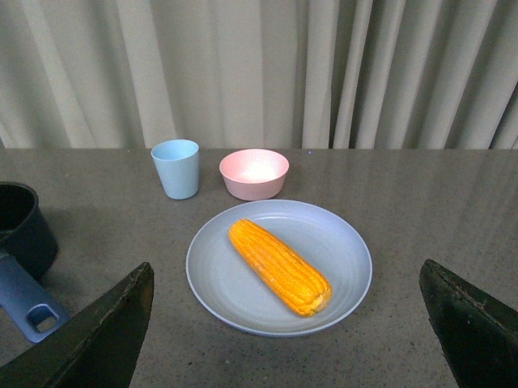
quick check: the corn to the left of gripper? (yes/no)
No.
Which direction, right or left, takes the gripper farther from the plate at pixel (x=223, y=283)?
right
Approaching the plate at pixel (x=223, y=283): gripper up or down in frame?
down
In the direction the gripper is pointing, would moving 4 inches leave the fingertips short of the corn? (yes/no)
Yes.
